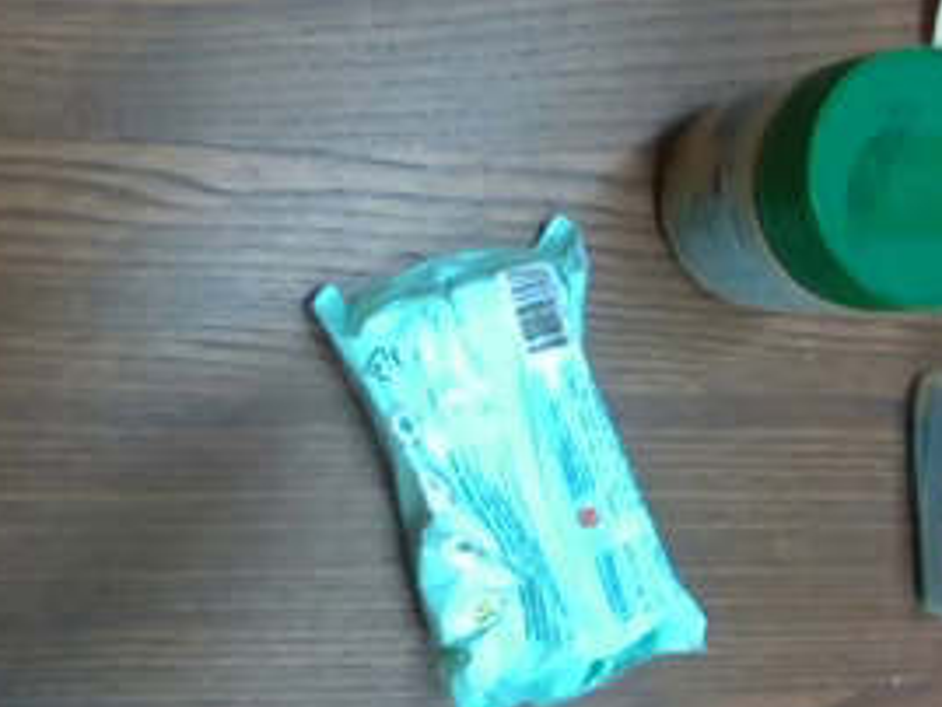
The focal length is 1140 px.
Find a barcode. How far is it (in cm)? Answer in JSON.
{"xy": [530, 288], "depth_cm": 32.1}
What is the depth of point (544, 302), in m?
0.320
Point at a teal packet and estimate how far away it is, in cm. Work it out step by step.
Location: (555, 596)
Edges: (442, 261), (582, 690)
Apparent size = sqrt((582 - 442)**2 + (690 - 261)**2) = 451 px
Actual size ~ 12.4 cm
Depth = focal length * actual size / apparent size = 1140 * 12.4 / 451 = 31.3 cm
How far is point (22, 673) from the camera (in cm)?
30.9
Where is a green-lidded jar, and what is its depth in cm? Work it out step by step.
Location: (849, 187)
Edges: (852, 61), (852, 309)
Apparent size = 309 - 61 = 248 px
Actual size ~ 6.1 cm
Depth = focal length * actual size / apparent size = 1140 * 6.1 / 248 = 28.0 cm
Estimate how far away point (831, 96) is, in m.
0.275
